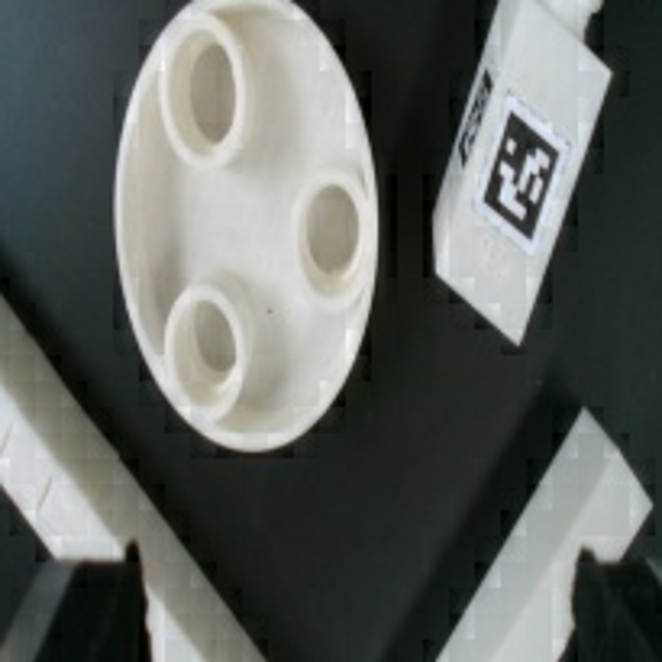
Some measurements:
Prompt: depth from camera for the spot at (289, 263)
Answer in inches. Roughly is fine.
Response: 8in

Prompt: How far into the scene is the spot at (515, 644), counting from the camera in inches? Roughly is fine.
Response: 8in

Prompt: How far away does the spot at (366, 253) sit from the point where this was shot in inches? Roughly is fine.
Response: 8in

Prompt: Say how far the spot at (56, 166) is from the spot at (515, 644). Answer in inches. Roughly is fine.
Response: 9in

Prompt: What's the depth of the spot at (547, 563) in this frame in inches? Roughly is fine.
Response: 8in

